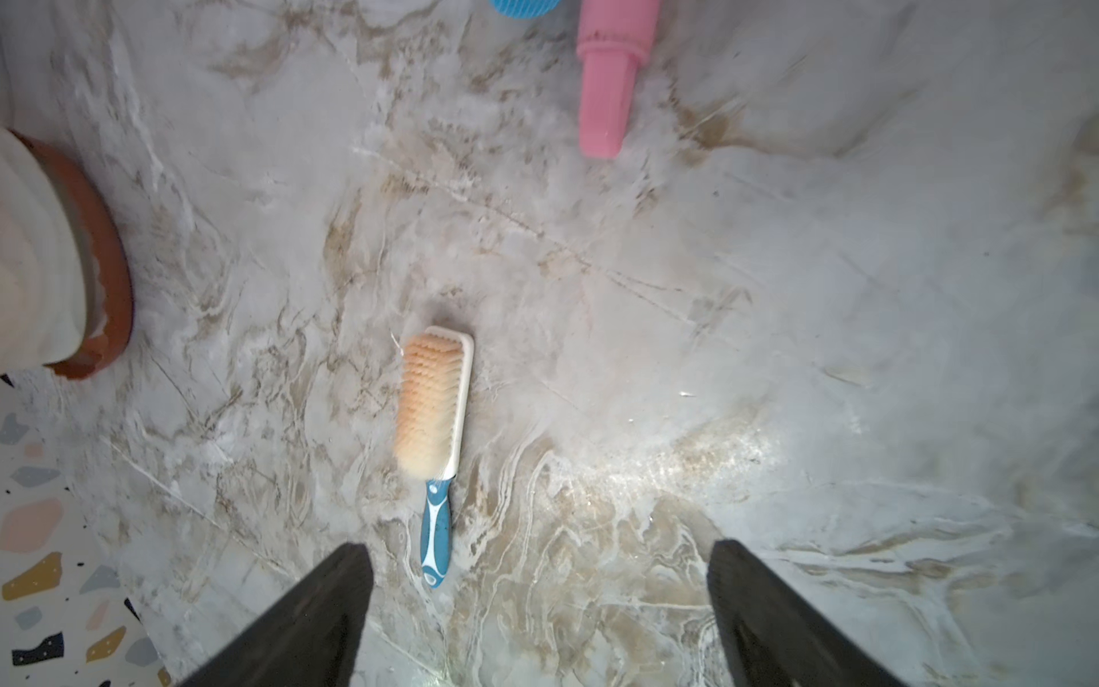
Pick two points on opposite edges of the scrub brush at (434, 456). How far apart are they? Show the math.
Actual span ~ 3.8 cm
Endpoints: (394, 452), (457, 459)
Span in pixels = sqrt((457 - 394)**2 + (459 - 452)**2) = 63 px
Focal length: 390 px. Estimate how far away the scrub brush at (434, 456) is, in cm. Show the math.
Distance = focal length * actual span / span in pixels = 390 * 3.8 / 63 = 23.5 cm
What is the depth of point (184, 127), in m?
0.287
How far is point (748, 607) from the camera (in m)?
0.080
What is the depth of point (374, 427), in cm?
28.9
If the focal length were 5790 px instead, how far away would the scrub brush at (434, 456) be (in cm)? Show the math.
Distance = focal length * actual span / span in pixels = 5790 * 3.8 / 63 = 349.2 cm
